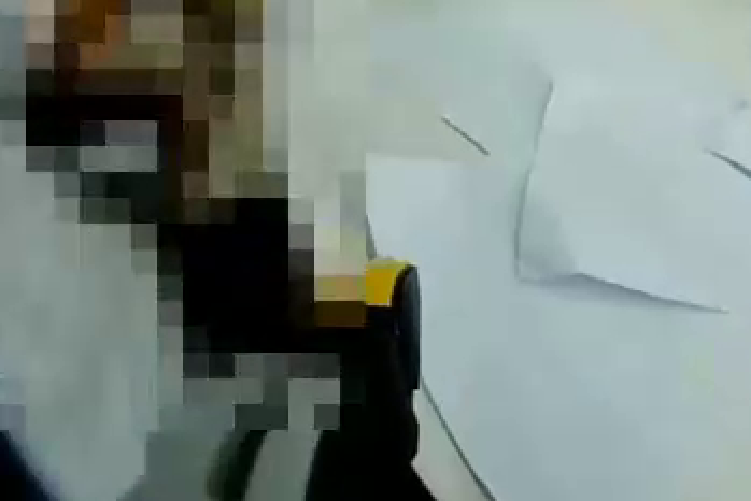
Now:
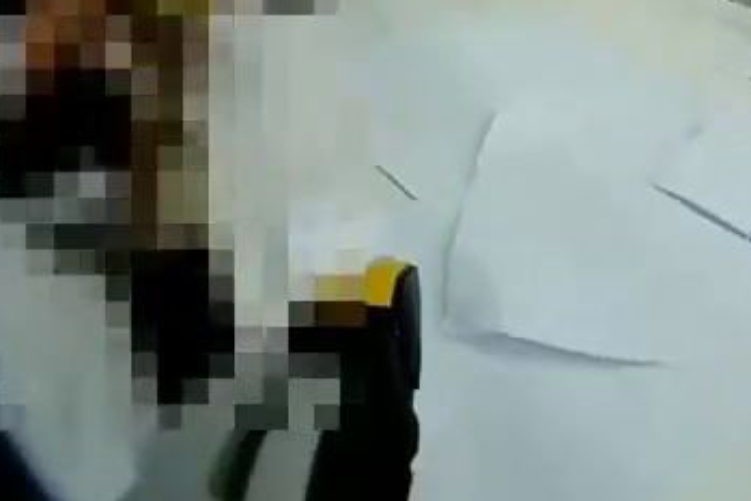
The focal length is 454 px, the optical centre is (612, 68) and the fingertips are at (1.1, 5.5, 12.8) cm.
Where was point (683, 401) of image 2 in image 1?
[743, 346]
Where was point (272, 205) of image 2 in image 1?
[346, 152]
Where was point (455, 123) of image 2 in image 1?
[515, 88]
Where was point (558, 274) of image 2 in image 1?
[625, 225]
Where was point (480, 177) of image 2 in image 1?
[546, 137]
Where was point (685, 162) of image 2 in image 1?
[733, 133]
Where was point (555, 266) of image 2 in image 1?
[622, 218]
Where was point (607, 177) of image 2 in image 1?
[664, 143]
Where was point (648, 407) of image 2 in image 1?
[709, 358]
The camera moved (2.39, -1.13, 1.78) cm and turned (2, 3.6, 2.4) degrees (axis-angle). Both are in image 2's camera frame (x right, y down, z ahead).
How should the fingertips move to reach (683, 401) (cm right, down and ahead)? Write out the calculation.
Match in image 1: (743, 346)
Lens distortion: too large to triangulate
Depth ≈ 15.9 cm
Right of the camera ≈ 3.1 cm
Down from the camera ≈ 14.8 cm
From the fingertips = (right, down, depth) − fingertips = (3.1, 14.8, 15.9) − (1.1, 5.5, 12.8) = (2.0, 9.3, 3.1) cm
Between the fingers? no
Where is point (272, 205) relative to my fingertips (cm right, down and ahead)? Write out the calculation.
Match in image 1: (346, 152)
Lens distortion: too large to triangulate
Depth ≈ 19.6 cm
Right of the camera ≈ -19.4 cm
Down from the camera ≈ 7.8 cm
From the fingertips = (right, down, depth) − fingertips = (-19.4, 7.8, 19.6) − (1.1, 5.5, 12.8) = (-20.5, 2.3, 6.8) cm
Between the fingers? no
